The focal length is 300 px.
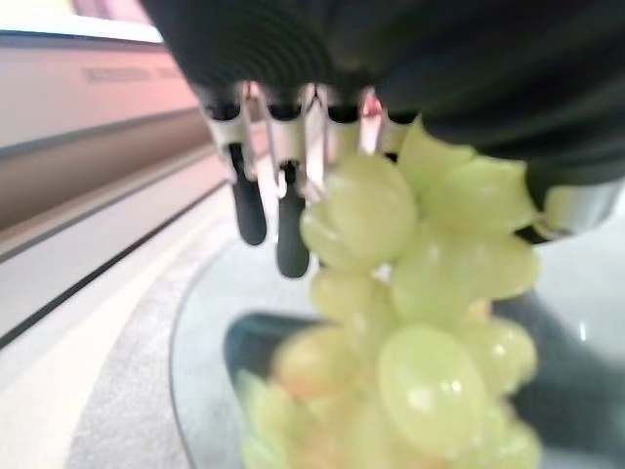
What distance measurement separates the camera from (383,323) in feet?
0.350

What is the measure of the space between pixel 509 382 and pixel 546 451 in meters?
0.144

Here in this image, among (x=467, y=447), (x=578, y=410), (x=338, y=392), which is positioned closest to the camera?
(x=467, y=447)

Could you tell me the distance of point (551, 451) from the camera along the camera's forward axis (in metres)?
0.183

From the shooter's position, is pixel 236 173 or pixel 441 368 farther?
pixel 236 173

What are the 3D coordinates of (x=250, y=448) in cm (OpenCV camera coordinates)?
(-3.0, 8.8, 13.5)

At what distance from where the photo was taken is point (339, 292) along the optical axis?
0.362ft

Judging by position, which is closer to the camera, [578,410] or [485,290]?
[485,290]

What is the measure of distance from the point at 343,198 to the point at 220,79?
1.78 inches

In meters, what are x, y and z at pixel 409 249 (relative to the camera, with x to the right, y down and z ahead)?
(0.030, 0.000, 0.099)

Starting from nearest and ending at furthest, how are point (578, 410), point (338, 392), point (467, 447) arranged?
point (467, 447), point (338, 392), point (578, 410)

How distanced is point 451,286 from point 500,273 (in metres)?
0.015

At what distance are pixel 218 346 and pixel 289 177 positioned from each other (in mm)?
218

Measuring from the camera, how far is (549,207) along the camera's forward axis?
3.19 inches

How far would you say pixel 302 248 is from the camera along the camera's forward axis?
0.134 metres

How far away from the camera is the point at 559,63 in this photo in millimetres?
46

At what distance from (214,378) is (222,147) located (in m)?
0.213

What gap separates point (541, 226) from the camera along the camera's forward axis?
8.9 centimetres

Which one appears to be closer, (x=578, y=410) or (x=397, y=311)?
(x=397, y=311)

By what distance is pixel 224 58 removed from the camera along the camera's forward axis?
7.0 centimetres

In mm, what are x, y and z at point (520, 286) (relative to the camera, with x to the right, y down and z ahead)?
(64, 12, 97)

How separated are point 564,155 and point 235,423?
0.797 ft

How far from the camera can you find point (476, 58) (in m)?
0.046
